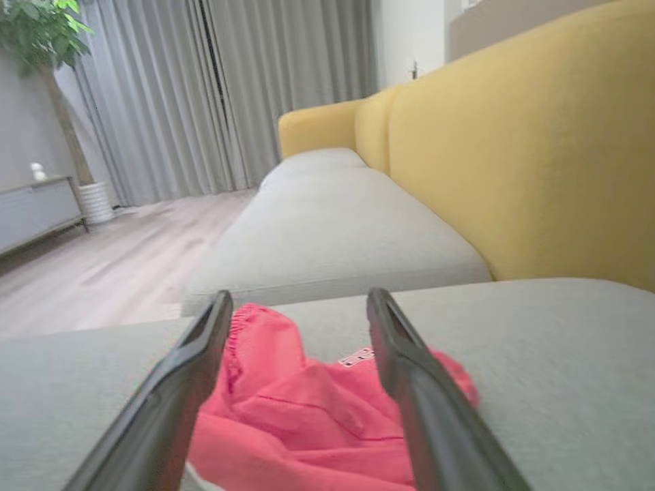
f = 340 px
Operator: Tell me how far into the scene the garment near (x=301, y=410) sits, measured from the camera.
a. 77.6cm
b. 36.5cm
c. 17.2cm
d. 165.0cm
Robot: c.
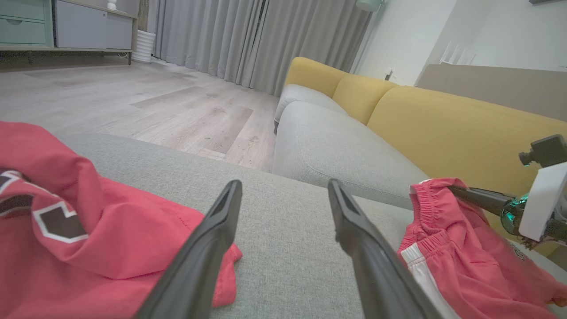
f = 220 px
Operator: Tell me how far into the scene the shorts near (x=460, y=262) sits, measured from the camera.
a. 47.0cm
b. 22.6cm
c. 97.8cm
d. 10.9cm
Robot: b.
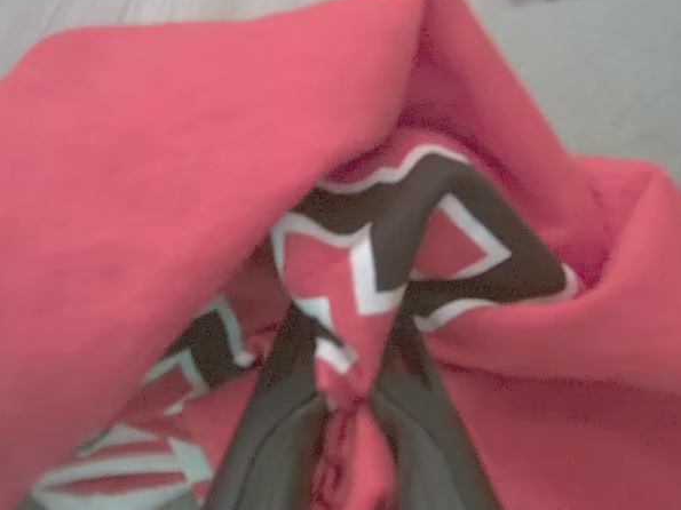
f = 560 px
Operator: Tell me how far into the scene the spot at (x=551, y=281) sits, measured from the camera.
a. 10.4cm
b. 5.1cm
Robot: a.
